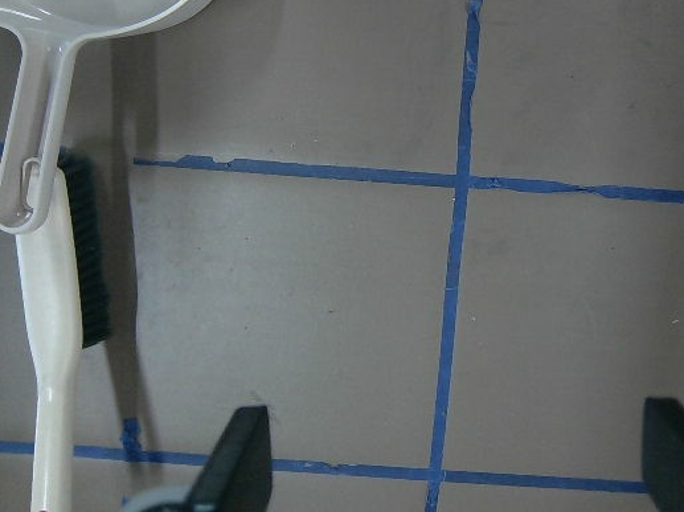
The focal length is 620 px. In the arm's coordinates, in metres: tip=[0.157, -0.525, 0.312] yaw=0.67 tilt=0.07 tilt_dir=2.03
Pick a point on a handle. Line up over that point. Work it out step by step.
Handle: at (37, 115)
Spot straight below the gripper: (417, 253)
Error right in the image ~ -0.239 m
Error up in the image ~ 0.104 m
Image right, in the arm's axes = (cos(yaw), sin(yaw)) = (cos(0.67), sin(0.67)) = (0.784, 0.621)
Image up, in the arm's axes = (-sin(yaw), cos(yaw)) = (-0.621, 0.784)
Move = error right * image right + error up * image up = -0.239 * (0.784, 0.621) + 0.104 * (-0.621, 0.784) = (-0.252, -0.067) m
Goal = tip + move = (0.157, -0.525) + (-0.252, -0.067) = (-0.095, -0.592) m
Distance to move = sqrt((-0.252)**2 + (-0.067)**2) = 0.261 m
Lined up before the move (within 0.02 m)? 0.261 >= 0.02, so no
